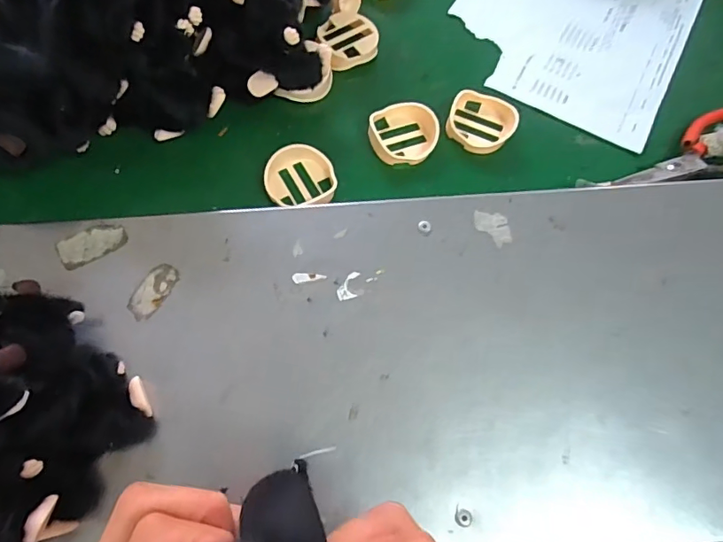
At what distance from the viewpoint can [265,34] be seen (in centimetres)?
37.5

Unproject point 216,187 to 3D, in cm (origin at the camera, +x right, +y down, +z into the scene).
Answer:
(-13.1, -7.5, 42.6)

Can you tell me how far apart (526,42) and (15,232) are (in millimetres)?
482

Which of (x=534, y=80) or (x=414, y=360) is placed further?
(x=534, y=80)

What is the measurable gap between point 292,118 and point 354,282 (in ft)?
0.56

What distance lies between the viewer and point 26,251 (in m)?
0.33

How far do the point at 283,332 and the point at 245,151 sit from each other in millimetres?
178

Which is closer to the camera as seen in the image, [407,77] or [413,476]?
[413,476]

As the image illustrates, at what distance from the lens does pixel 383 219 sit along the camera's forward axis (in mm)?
377

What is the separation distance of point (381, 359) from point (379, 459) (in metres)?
0.06

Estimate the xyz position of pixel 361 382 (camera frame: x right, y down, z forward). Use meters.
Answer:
(-0.002, 0.072, 0.331)

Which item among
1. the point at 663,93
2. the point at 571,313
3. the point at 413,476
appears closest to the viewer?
the point at 413,476

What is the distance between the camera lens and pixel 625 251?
0.39m

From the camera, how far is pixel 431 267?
14.46 inches

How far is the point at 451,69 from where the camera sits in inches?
18.59

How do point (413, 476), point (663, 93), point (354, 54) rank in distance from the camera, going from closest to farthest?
point (413, 476) < point (354, 54) < point (663, 93)

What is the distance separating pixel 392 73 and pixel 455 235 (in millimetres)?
182

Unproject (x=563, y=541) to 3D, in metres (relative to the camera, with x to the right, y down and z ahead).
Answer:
(0.113, 0.156, 0.315)

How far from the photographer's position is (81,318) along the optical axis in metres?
0.30

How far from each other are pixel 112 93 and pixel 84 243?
11.9 centimetres

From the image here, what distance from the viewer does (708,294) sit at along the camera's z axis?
0.38 metres

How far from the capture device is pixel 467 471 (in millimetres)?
322
